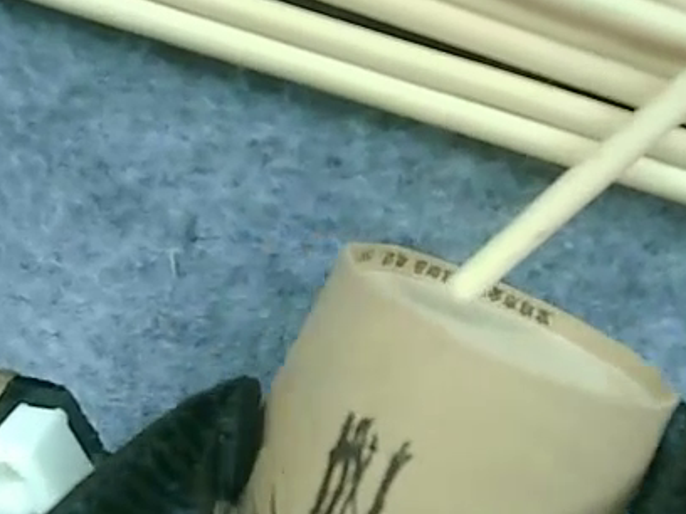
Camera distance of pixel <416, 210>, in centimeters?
It's 13.5 cm away.

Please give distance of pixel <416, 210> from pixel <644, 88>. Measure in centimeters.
The distance is about 4.1 cm.

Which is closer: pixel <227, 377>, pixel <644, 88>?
That would be pixel <644, 88>.

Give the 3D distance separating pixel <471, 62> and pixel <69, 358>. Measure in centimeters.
9.4 cm

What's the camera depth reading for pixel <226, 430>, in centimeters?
I'd say 11.3 cm.

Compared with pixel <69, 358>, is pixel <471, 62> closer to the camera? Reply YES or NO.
YES.

